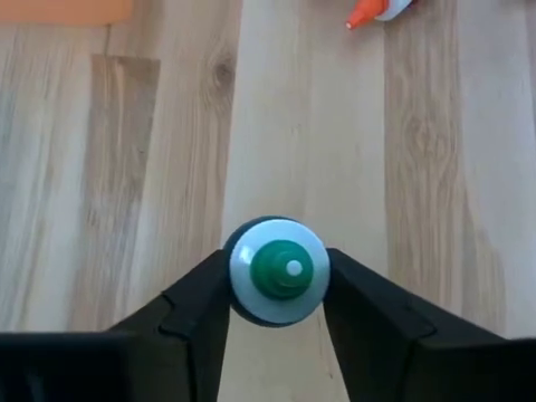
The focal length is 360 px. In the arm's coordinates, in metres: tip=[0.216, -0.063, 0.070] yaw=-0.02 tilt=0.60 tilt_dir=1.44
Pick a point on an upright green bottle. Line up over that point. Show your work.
Upright green bottle: at (278, 271)
Spot straight below the gripper: (279, 268)
Error right in the image ≈ -0.004 m
Error up in the image ≈ -0.003 m
Image right, in the arm's axes = (cos(yaw), sin(yaw)) = (cos(-0.02), sin(-0.02)) = (1.000, -0.020)
Image up, in the arm's axes = (-sin(yaw), cos(yaw)) = (0.020, 1.000)
Move = error right · image right + error up · image up = -0.004 · (1.000, -0.020) + (-0.003) · (0.020, 1.000) = (-0.004, -0.003) m
New position = tip + move = (0.216, -0.063) + (-0.004, -0.003) = (0.212, -0.066) m
Distance to move = √((-0.004)² + (-0.003)²) = 0.005 m
Lined up to begin with (within 0.02 m)? 0.005 < 0.02, so yes
